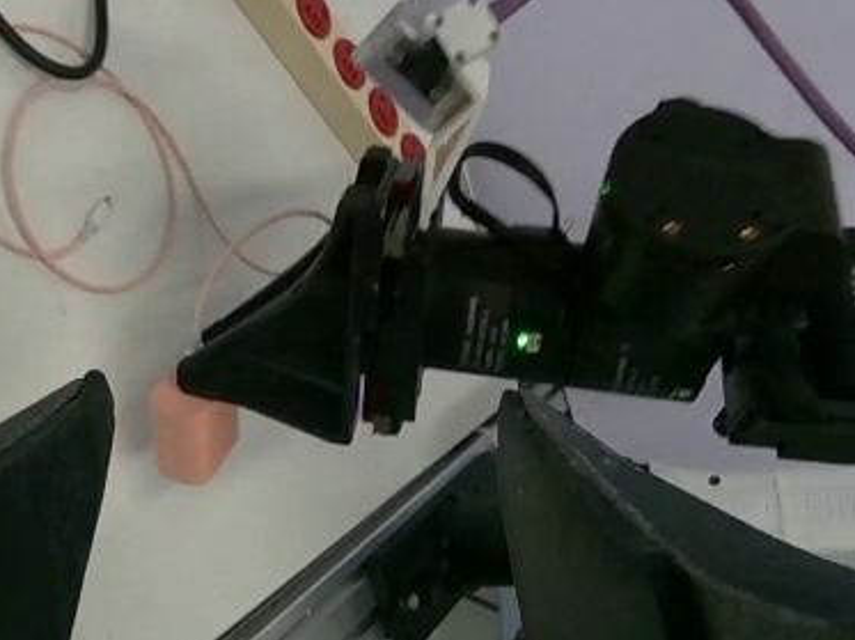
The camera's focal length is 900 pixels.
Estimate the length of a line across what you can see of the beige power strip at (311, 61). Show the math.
Real size ≈ 5.1 cm
Edge pixels: (291, 77), (348, 35)
Size in the image = sqrt((348 - 291)^2 + (77 - 35)^2) = 71 px
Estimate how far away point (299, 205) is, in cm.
58.8
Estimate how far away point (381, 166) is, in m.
0.353
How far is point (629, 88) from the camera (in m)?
0.787
